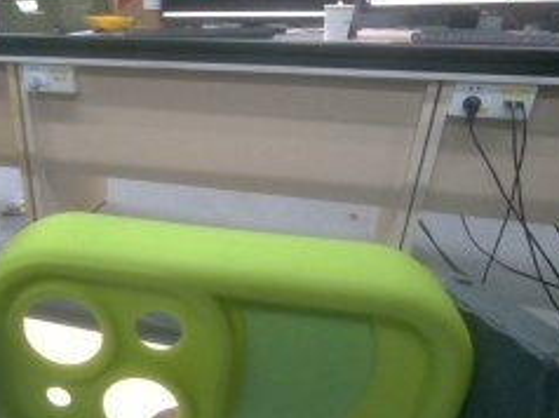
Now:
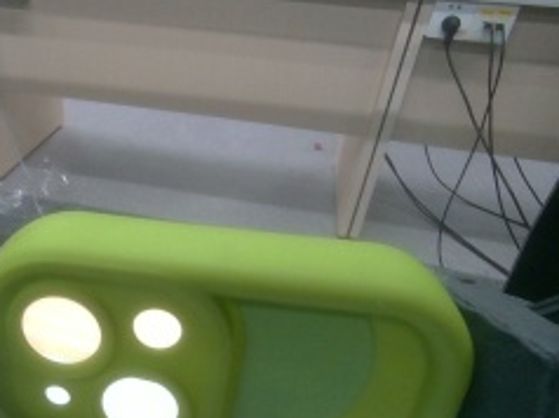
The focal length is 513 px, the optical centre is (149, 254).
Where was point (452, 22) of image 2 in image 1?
[472, 101]
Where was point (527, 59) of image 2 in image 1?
[550, 133]
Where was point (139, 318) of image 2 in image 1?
moved
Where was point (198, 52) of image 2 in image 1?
[233, 134]
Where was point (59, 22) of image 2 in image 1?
[106, 111]
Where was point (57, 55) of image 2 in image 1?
[103, 139]
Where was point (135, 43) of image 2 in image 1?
[174, 127]
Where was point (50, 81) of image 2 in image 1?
[96, 162]
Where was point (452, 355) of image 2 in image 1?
on the gripper
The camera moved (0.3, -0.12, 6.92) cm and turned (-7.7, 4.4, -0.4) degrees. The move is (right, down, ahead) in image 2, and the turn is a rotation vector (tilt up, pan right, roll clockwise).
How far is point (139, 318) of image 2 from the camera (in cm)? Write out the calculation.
Same point in image 1: it moved, so can't triangulate
Depth by eye: about 7.8 cm
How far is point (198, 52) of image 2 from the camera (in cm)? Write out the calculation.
Same point in image 1: (233, 134)
Lens distortion: small
With the camera's turn undone = (233, 134) rotated by (7.7, -4.4, 0.4) degrees = (197, 61)
Shift in y = 61 - 52 = 9 px, too small to triangulate
Depth by eye: about 137.3 cm
